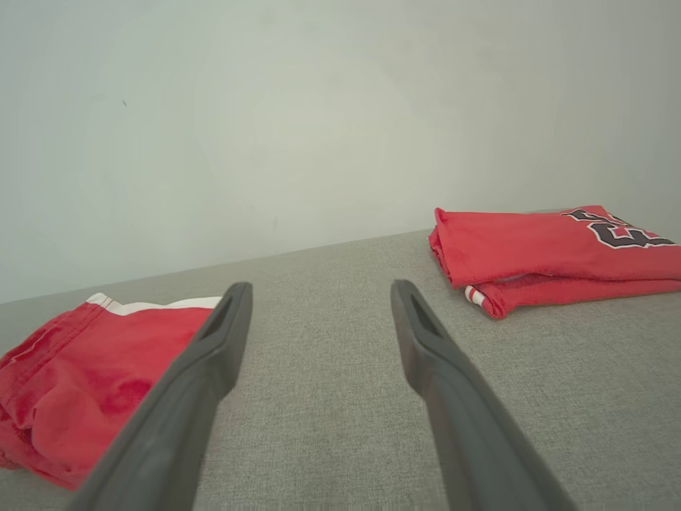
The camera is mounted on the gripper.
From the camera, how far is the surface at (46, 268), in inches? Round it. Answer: About 27 in
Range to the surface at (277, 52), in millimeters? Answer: About 559 mm
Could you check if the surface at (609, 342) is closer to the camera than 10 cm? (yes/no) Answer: No
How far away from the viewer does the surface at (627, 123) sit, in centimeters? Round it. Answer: About 58 cm
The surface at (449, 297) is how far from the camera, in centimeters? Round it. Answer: About 32 cm
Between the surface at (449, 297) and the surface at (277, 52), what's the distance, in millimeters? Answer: About 469 mm
